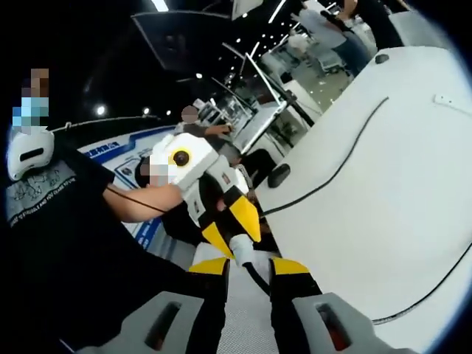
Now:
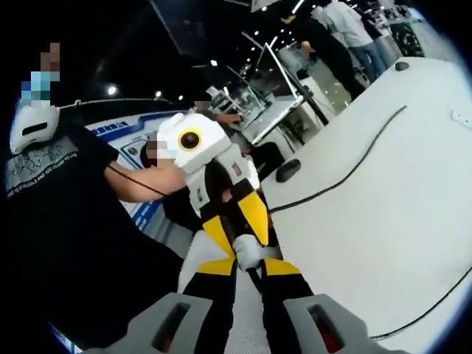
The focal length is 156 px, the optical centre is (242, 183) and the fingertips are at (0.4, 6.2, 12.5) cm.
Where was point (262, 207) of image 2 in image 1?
[252, 208]
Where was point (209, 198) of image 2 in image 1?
[205, 208]
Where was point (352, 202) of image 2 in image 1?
[342, 198]
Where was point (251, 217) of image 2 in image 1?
[242, 218]
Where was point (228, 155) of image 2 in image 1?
[217, 167]
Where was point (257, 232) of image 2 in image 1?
[249, 231]
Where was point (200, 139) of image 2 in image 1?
[190, 156]
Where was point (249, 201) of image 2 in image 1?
[239, 205]
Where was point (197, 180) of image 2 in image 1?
[192, 194]
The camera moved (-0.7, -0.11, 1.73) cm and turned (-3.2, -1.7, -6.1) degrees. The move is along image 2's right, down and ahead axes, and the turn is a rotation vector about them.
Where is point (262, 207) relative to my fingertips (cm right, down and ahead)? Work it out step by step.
In image 1: (252, 208)
Lens distortion: small
With the camera's turn undone = (252, 208) rotated by (3.2, 1.7, 6.1) degrees = (254, 200)
Parallax in x = 254 − 262 = -8 px, too small to triangulate
Depth by eye ≈ 14.8 cm
Right of the camera = (x − centre x) × depth / focal length = (262 − 242) × 14.8 / 156 = 1.9 cm
Down from the camera = (y − centre y) × depth / focal length = (207 − 183) × 14.8 / 156 = 2.3 cm
Offset = (right, down, depth) − fingertips = (1.9, 2.3, 14.8) − (0.4, 6.2, 12.5) = (1.5, -3.9, 2.3) cm
Between the fingers? no
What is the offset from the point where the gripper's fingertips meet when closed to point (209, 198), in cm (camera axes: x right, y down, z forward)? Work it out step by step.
In image 1: (205, 208)
Lens distortion: small
With the camera's turn undone = (205, 208) rotated by (3.2, 1.7, 6.1) degrees = (208, 195)
Parallax in y = 195 − 198 = -3 px, too small to triangulate
Depth by eye ≈ 17.4 cm
Right of the camera = (x − centre x) × depth / focal length = (209 − 242) × 17.4 / 156 = -3.7 cm
Down from the camera = (y − centre y) × depth / focal length = (198 − 183) × 17.4 / 156 = 1.7 cm
Offset = (right, down, depth) − fingertips = (-3.7, 1.7, 17.4) − (0.4, 6.2, 12.5) = (-4.1, -4.5, 4.9) cm
Between the fingers? no
